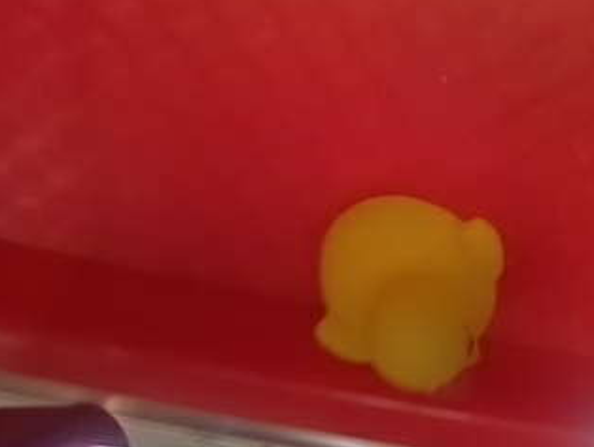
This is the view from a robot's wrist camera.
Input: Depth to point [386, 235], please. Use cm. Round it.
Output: 10 cm
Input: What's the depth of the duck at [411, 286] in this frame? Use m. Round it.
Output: 0.10 m
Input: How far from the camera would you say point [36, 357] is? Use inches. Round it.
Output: 4 in
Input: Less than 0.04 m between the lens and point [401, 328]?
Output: no
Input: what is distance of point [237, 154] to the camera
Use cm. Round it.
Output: 11 cm
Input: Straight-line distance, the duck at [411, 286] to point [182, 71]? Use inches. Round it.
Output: 2 in
